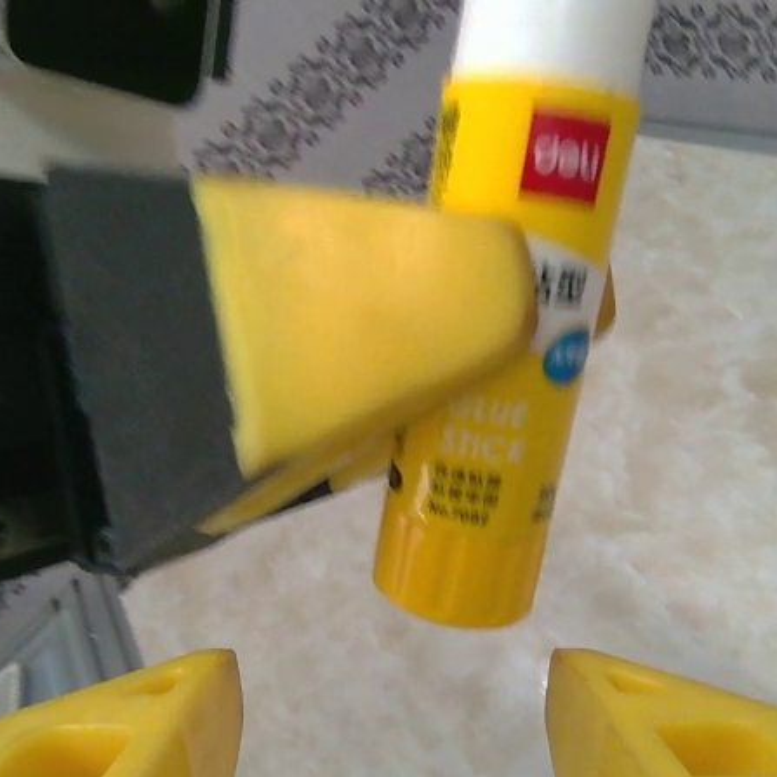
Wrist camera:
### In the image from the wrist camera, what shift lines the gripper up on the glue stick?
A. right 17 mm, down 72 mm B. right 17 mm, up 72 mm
B

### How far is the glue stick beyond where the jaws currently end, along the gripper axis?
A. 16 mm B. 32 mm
A

